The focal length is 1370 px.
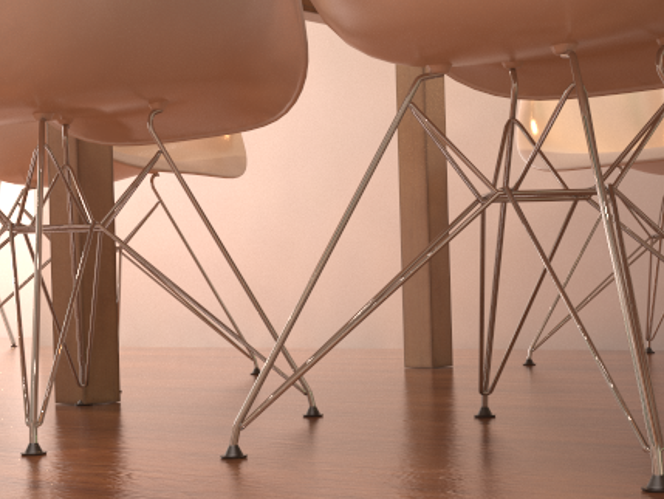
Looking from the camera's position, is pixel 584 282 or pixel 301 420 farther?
pixel 584 282

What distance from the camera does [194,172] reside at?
2.67 metres

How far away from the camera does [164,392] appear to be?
2.41 meters

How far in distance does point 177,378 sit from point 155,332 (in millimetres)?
1804

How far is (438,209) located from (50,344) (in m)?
2.41

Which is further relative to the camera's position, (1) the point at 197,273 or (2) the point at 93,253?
(1) the point at 197,273

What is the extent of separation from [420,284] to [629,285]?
164 cm

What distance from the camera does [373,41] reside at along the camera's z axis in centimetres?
140

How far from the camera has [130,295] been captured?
15.3 feet

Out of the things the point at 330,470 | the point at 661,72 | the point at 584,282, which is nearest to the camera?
the point at 330,470

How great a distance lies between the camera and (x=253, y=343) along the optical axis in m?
4.30

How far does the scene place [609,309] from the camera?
138 inches

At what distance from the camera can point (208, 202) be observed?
4.43 m

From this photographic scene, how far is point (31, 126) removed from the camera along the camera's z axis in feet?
8.49

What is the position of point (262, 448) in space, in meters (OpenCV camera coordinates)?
(-0.08, 0.22, 1.51)

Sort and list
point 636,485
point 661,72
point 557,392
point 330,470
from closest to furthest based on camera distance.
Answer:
point 636,485, point 330,470, point 661,72, point 557,392

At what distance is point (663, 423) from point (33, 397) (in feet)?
2.45

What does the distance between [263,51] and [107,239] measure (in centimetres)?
55

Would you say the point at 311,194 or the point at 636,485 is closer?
the point at 636,485

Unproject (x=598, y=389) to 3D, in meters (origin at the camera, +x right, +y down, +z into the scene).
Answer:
(0.43, 0.23, 2.21)

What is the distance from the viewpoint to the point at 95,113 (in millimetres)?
1871

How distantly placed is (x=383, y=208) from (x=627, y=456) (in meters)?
2.64

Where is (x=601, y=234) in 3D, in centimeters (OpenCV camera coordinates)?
(69, -4, 351)
